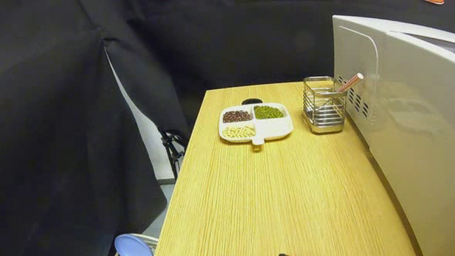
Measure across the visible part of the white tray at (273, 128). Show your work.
Actual span ≈ 16.6 cm
Edge pixels: (218, 128), (290, 120)
Span in the image = sqrt((290 - 218)^2 + (128 - 120)^2) = 72 px
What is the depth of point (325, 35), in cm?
65.0
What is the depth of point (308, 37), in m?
0.667
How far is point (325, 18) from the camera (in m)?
0.605
